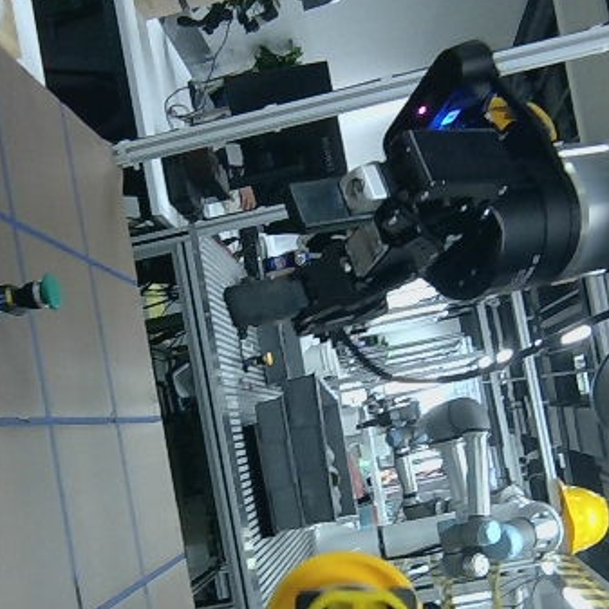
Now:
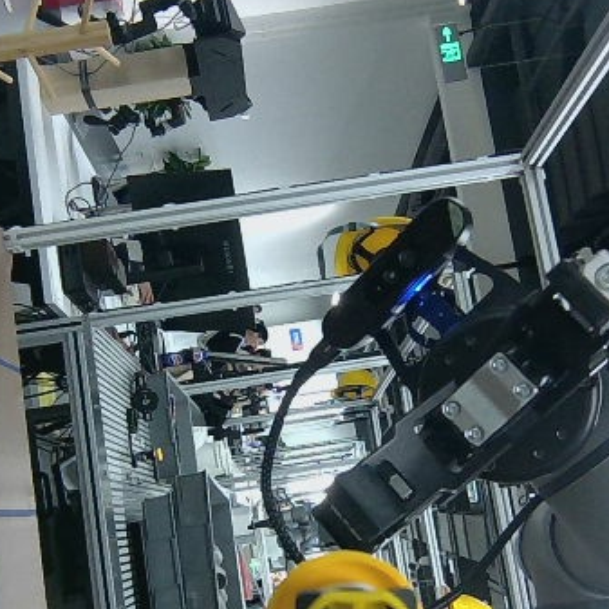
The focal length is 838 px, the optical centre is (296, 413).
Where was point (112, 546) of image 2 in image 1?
[230, 449]
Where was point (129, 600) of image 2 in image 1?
[248, 499]
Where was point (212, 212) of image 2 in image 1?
[311, 110]
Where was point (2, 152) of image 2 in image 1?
[101, 64]
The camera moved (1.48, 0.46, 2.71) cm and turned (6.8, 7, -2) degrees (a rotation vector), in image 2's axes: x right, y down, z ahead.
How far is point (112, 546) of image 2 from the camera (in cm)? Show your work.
In image 1: (230, 449)
Lens distortion: small
Without the rotation = (230, 449) rotated by (-6.8, -7, 2) degrees = (121, 547)
Shift in x = 121 - 112 = 9 px, too small to triangulate
Depth ≈ 194.2 cm
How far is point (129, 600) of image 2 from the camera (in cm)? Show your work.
In image 1: (248, 499)
Lens distortion: small
Without the rotation = (248, 499) rotated by (-6.8, -7, 2) degrees = (137, 600)
Shift in x = 137 - 129 = 8 px, too small to triangulate
Depth ≈ 202.1 cm
